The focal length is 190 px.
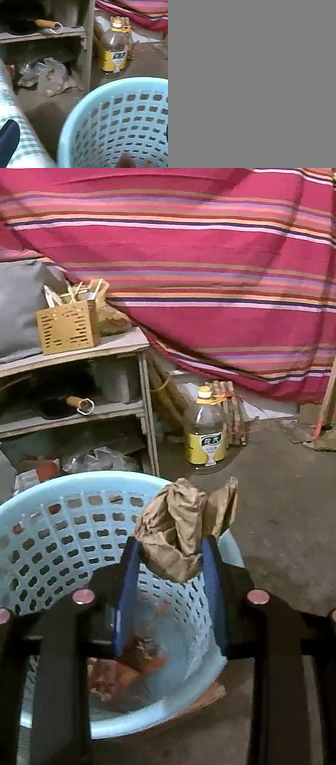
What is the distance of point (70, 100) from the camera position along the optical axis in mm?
960

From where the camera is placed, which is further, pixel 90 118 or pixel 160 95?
pixel 160 95

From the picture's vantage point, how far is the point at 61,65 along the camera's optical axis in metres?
0.885

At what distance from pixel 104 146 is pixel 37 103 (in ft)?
2.137

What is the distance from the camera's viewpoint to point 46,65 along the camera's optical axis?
0.863 meters

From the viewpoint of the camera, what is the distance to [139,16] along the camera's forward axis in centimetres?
119.9

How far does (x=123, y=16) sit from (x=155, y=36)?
436mm

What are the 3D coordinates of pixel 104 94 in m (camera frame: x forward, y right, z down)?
(0.257, 0.028, 0.014)

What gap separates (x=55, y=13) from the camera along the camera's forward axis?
78.6cm

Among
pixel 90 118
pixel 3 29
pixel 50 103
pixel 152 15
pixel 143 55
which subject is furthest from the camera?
pixel 143 55

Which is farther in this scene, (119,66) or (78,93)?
(119,66)

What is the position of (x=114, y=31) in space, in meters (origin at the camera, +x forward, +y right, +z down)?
(0.991, 0.161, -0.282)

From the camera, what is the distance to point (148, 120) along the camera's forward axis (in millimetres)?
320

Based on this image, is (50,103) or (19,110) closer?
(19,110)

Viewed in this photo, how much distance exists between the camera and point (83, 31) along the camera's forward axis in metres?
0.764

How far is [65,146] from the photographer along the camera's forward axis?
0.593ft

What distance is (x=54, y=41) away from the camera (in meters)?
1.009

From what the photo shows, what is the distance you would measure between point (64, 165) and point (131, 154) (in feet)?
0.808

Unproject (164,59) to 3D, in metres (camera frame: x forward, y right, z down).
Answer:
(1.333, 0.599, -0.176)

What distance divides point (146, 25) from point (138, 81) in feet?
3.734

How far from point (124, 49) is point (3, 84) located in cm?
87.5

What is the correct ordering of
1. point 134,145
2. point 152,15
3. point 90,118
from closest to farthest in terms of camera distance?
point 90,118 → point 134,145 → point 152,15

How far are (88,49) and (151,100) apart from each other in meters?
0.539
